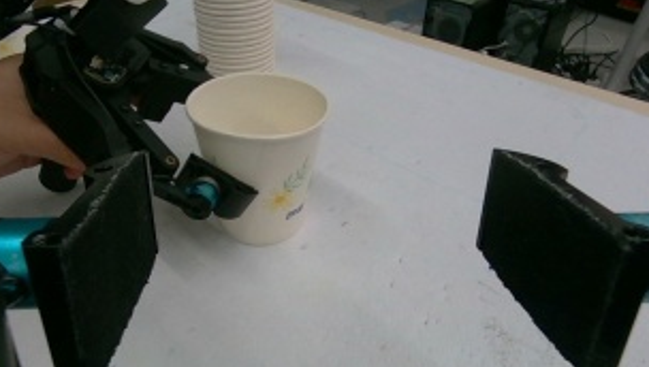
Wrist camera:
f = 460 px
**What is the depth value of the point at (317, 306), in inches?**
9.4in

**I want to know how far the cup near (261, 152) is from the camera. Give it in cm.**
22.4cm

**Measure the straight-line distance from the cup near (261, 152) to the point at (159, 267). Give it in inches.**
3.6in

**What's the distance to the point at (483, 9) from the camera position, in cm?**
157.8cm

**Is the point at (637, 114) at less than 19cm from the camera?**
no

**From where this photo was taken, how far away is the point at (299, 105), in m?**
0.267m

